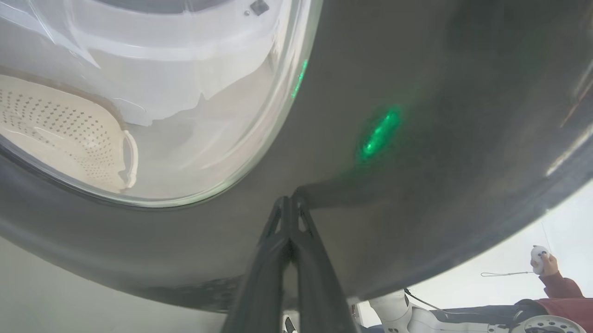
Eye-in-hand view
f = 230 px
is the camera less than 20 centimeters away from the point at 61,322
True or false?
false

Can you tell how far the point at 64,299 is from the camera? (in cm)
37.2 centimeters

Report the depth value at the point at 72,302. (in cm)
37.6 centimeters

